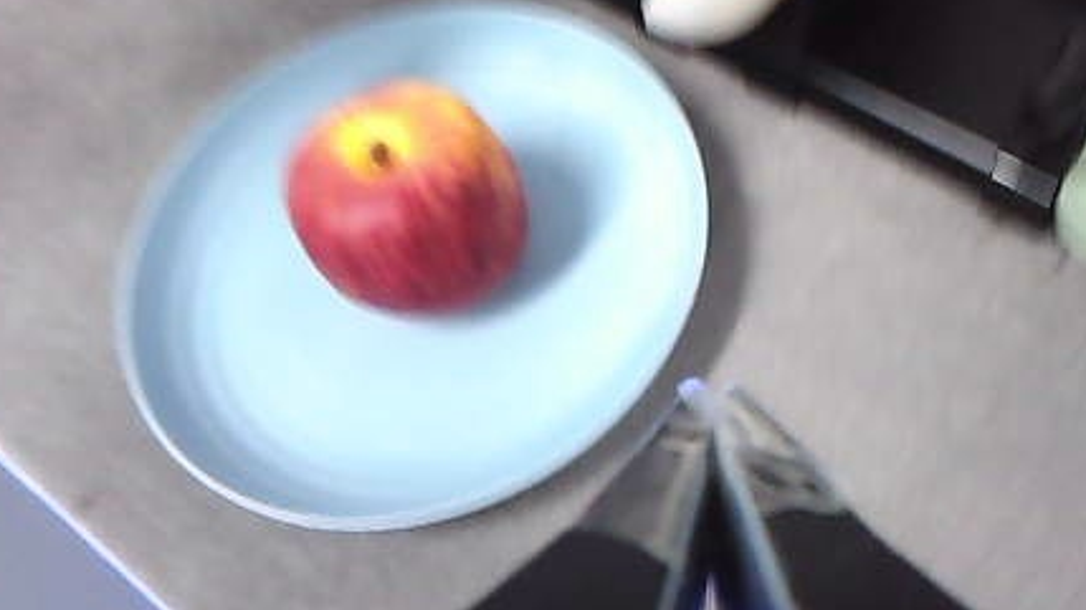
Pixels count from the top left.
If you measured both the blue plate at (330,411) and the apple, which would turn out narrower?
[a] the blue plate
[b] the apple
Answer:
b
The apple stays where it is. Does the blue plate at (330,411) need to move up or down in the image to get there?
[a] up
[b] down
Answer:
a
